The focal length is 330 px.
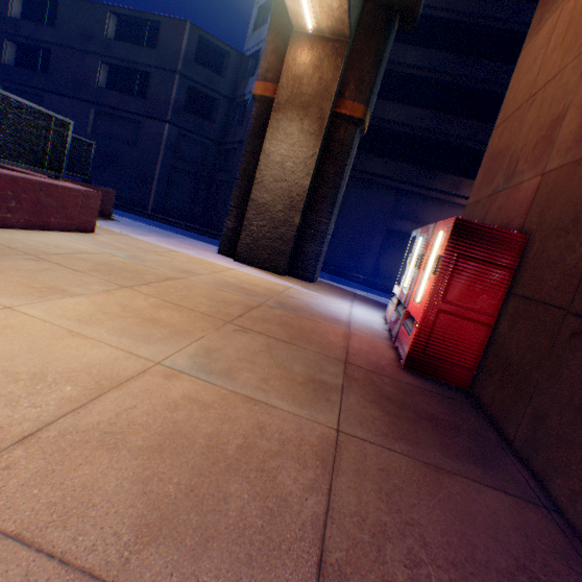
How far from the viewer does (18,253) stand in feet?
15.0

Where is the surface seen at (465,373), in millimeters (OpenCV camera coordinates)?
(2227, 1051, 4226)

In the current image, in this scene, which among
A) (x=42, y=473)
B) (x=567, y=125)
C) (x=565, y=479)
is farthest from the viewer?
(x=567, y=125)

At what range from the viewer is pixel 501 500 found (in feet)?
7.33

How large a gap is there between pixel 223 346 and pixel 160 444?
1.58 m

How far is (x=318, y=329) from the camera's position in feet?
16.7

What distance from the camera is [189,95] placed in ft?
71.6

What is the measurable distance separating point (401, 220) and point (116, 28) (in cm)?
2237

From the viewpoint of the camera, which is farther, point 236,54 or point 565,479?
point 236,54

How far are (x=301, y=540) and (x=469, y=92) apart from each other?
74.6 ft

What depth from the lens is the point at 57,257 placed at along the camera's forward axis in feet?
16.3

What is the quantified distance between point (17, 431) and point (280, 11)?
10808 mm

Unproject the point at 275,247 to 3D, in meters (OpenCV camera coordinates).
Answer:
(-0.41, -1.21, 9.21)

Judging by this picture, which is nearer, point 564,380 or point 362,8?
point 564,380

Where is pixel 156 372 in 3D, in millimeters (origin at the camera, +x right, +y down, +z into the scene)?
(-1030, 627, 2609)

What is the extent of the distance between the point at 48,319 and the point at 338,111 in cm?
836

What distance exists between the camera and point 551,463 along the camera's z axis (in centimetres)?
248

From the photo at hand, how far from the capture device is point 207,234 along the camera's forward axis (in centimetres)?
1986

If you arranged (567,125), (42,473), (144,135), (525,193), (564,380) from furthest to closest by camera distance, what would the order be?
1. (144,135)
2. (525,193)
3. (567,125)
4. (564,380)
5. (42,473)

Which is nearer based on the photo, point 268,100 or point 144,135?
point 268,100

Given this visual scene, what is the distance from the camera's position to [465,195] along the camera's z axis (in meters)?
18.2

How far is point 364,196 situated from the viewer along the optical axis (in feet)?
64.2

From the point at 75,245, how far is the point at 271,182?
16.3ft
